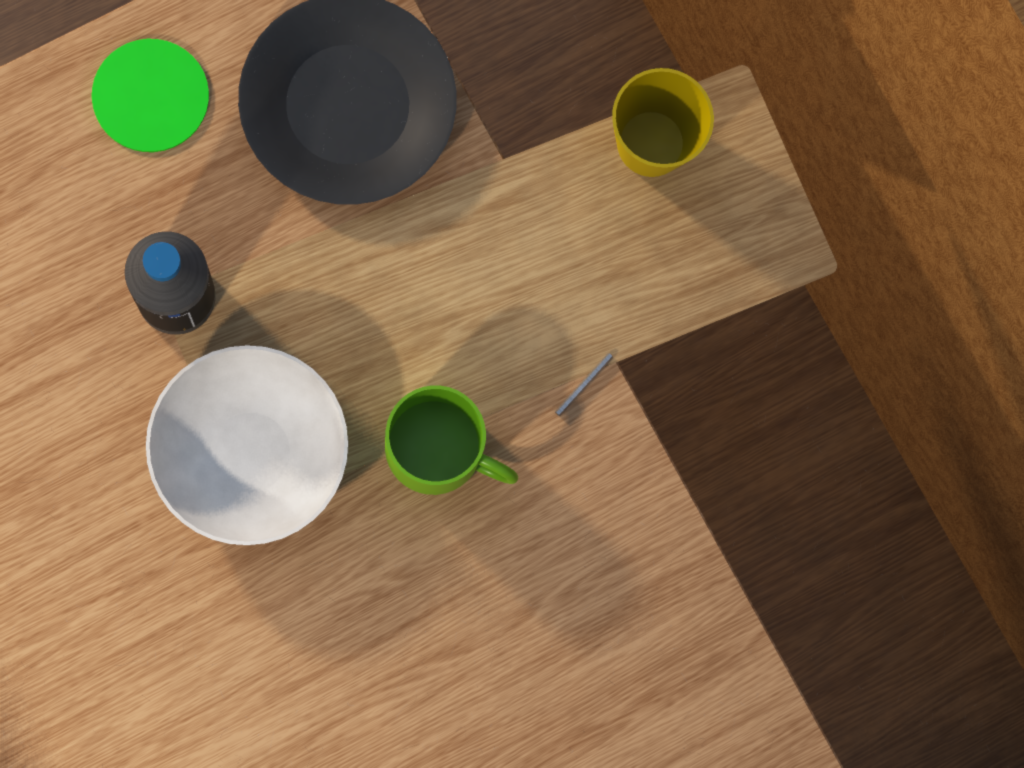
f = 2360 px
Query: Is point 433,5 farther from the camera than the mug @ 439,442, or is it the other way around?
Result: Point 433,5
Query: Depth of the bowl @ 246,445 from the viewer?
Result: 2.04 metres
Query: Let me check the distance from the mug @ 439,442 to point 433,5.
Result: 0.91 metres
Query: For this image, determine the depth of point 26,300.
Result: 2.06 metres
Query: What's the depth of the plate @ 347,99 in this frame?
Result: 2.10 metres
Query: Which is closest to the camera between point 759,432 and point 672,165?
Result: Point 672,165
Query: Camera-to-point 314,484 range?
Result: 2.03 metres
